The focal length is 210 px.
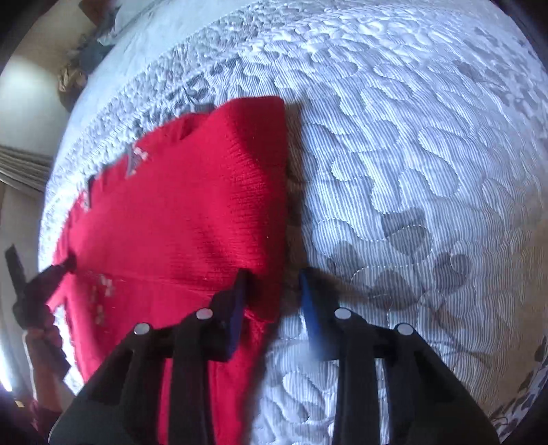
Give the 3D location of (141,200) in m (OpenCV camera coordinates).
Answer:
(-0.129, -0.024, 0.172)

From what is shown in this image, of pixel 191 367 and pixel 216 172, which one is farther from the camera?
pixel 216 172

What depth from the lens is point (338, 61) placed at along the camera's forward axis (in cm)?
12.2

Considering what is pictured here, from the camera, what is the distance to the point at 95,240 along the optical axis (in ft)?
0.68

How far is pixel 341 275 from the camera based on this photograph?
104mm

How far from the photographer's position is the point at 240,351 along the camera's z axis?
114 millimetres

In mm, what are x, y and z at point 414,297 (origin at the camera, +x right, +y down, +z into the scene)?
(69, 36, 83)

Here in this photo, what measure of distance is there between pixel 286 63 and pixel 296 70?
0.72 inches

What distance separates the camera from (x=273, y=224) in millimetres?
116

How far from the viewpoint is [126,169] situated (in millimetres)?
212

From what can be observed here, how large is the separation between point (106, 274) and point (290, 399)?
9.41 inches

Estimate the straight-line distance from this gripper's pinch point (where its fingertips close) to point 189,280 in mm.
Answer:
60

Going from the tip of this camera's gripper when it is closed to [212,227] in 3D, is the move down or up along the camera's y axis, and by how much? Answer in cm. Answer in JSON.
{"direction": "up", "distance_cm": 3.5}

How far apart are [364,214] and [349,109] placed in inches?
2.76

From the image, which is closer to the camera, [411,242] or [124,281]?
[411,242]

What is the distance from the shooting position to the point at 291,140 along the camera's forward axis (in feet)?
0.43

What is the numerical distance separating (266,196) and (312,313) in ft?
0.21

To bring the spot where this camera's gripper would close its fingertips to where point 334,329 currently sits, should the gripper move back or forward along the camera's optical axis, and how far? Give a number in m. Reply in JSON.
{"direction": "back", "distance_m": 0.058}

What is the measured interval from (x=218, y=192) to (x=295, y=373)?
0.396 feet

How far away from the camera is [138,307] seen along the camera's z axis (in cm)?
15.6

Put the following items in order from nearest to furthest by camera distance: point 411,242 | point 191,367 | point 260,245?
point 191,367, point 411,242, point 260,245

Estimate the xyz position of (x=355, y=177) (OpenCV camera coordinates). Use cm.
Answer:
(4.4, -2.6, 10.8)

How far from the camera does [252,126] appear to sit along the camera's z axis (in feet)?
0.39

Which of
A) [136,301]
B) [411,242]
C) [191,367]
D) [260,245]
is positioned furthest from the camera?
[136,301]

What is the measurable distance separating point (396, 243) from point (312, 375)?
0.09 meters

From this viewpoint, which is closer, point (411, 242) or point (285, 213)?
point (411, 242)

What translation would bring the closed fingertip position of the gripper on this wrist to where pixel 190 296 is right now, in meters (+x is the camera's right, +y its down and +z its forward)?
(-0.061, 0.015, 0.006)
